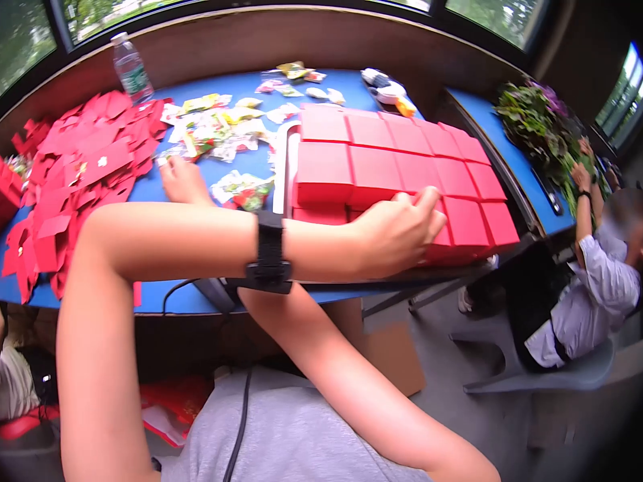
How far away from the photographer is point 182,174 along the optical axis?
0.30 metres

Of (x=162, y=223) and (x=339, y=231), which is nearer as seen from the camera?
(x=162, y=223)

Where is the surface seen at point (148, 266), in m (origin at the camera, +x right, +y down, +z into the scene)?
(-0.124, 0.020, 0.148)

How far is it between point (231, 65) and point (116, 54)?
1.041ft

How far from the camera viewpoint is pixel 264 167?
40.1 centimetres

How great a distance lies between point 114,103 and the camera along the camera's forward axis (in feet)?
1.34

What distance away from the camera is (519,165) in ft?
1.75

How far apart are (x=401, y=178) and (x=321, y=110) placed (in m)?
0.16

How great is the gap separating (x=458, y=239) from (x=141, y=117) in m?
0.64

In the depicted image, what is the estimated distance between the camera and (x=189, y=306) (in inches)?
11.25

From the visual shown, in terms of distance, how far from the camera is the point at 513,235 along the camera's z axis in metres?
0.31

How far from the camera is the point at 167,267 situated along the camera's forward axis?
0.15 meters

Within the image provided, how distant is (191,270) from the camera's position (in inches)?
6.41

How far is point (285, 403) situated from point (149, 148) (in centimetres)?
48.2

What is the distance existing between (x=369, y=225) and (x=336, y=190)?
0.09m

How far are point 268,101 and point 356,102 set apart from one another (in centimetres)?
20.6

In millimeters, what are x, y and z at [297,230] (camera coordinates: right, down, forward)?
(-19, -8, 195)

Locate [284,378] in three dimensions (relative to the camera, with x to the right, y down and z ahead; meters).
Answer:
(-0.059, 0.240, 0.382)

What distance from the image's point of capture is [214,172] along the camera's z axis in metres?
0.38
